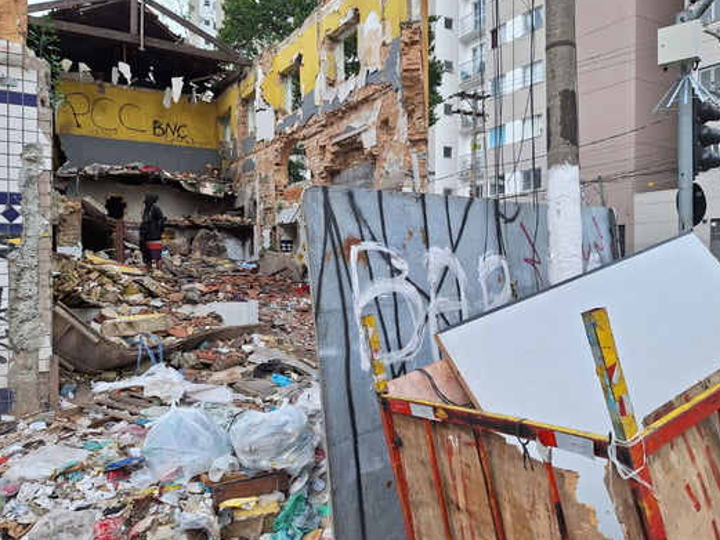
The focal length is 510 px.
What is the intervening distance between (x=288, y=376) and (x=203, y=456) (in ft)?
8.34

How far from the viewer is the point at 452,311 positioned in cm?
357

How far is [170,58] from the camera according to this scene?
57.5 ft

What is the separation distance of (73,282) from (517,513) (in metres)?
6.72

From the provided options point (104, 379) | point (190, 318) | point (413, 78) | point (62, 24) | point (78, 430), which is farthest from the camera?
point (62, 24)

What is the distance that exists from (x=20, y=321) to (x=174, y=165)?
15.8 m

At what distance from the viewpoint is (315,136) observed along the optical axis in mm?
13867

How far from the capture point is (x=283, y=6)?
20.9 m

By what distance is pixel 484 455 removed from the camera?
1778mm

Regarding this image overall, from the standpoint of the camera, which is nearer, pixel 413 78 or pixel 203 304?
pixel 203 304

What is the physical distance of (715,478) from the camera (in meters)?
1.59

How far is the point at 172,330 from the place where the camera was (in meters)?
6.76

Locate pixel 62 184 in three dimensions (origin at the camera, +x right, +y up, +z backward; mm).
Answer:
(-9622, 2774, -16526)

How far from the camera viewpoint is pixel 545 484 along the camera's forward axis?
1.62 meters

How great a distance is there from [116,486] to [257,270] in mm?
10653

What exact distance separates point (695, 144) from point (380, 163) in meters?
7.07

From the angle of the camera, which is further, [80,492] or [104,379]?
[104,379]

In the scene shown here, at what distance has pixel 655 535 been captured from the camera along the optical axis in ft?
4.32

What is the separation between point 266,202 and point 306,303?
706 cm

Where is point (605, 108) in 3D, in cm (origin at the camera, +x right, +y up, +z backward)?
(1065, 700, -2187)

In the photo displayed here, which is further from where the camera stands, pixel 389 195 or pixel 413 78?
pixel 413 78

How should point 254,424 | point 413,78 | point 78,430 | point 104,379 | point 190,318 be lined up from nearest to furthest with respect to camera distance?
1. point 254,424
2. point 78,430
3. point 104,379
4. point 190,318
5. point 413,78

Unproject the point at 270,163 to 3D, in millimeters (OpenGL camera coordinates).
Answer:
(-2868, 3396, -16227)
